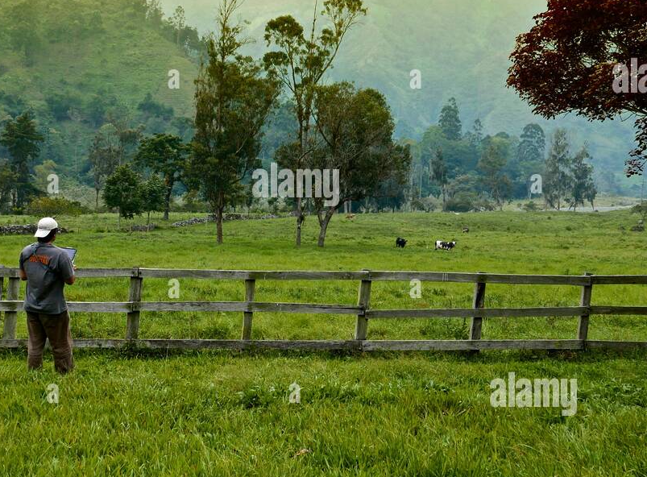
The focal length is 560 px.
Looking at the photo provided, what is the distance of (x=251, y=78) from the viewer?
4170 centimetres

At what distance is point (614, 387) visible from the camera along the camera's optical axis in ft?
27.2

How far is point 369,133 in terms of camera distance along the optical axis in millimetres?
46330

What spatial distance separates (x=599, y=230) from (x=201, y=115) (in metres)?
50.5

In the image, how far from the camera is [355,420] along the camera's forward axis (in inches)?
255

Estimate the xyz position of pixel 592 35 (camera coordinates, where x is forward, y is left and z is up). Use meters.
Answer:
(9.63, -4.53, 3.43)

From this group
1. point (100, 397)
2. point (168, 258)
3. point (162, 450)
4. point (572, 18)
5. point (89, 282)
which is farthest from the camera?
point (168, 258)

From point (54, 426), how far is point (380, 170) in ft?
145

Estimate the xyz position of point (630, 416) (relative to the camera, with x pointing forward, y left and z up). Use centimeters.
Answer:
(681, -357, -206)

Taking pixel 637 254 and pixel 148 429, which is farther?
pixel 637 254

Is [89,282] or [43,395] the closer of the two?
[43,395]

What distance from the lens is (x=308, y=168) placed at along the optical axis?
48181mm

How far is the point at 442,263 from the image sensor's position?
30.2m

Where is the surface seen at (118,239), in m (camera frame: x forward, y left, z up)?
(38.77, 14.46, -0.06)

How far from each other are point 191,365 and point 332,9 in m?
35.0

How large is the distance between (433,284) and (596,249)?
2713cm

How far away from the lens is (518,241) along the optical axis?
163 feet

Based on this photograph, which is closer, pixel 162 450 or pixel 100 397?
pixel 162 450

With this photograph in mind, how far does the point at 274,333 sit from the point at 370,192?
38.9 m

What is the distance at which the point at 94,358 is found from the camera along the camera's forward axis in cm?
921

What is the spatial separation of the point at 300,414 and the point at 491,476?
89.7 inches

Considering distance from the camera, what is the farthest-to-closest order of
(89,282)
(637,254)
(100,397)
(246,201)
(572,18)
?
(246,201)
(637,254)
(89,282)
(572,18)
(100,397)

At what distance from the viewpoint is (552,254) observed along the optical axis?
37792 millimetres
